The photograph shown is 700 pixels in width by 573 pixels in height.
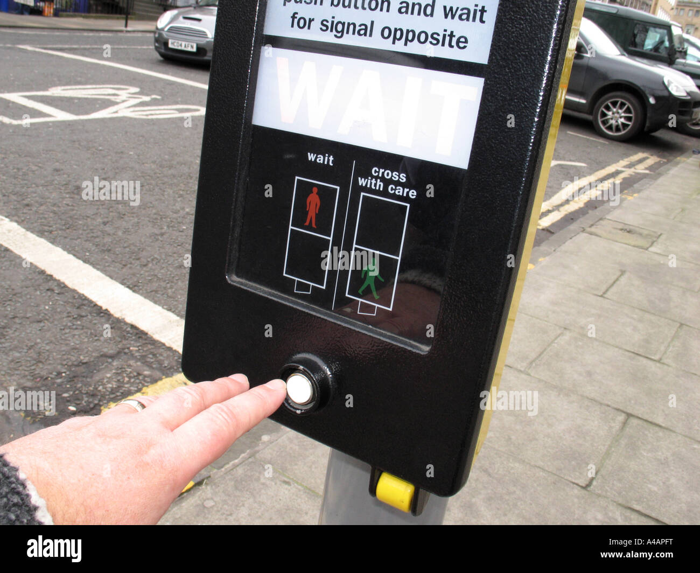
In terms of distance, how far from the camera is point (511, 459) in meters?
2.70

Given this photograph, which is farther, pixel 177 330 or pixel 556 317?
pixel 556 317

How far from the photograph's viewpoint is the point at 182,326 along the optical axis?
315 centimetres

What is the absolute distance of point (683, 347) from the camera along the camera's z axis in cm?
380

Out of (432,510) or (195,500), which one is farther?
(195,500)

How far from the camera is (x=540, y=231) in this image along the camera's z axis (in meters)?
5.67

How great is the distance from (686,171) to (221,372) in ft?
30.4

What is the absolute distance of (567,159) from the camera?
821 cm

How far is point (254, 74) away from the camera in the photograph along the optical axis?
0.97 meters

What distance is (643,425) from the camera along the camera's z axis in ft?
9.86

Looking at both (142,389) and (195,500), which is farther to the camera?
(142,389)

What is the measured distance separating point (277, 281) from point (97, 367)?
2039 millimetres

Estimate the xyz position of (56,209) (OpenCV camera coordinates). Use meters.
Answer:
(-1.82, -0.48, 4.14)

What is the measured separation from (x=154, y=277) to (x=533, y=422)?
2.05 metres

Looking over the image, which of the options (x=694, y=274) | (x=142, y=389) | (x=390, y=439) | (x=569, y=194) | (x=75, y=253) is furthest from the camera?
(x=569, y=194)

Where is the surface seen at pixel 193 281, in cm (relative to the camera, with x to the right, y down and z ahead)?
(-25, -1, 106)

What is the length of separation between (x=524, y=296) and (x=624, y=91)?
6.71 m

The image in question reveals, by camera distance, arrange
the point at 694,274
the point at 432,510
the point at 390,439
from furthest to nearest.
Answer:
the point at 694,274, the point at 432,510, the point at 390,439

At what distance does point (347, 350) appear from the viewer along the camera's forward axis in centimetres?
92

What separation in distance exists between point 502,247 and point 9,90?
7168 mm

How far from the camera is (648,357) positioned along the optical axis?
143 inches

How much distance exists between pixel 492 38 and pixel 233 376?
1.91ft

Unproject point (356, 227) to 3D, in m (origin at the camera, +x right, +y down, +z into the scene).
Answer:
(0.01, -0.08, 0.92)
